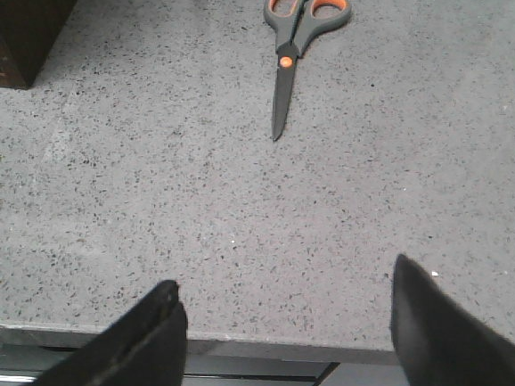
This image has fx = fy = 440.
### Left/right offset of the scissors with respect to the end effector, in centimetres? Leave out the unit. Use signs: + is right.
+0.7

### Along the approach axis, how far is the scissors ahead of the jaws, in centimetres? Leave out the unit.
32.6

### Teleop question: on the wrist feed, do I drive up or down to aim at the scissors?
up

